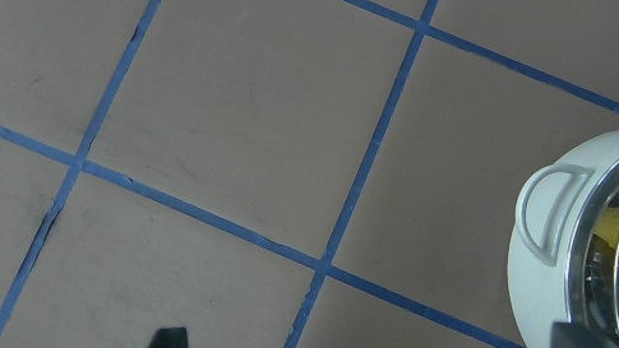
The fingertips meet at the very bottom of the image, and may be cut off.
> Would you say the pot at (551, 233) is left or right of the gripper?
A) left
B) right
B) right
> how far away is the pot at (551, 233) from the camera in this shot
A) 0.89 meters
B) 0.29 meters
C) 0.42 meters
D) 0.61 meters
C) 0.42 meters
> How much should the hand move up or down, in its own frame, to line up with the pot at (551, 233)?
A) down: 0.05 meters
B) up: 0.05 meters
A) down: 0.05 meters
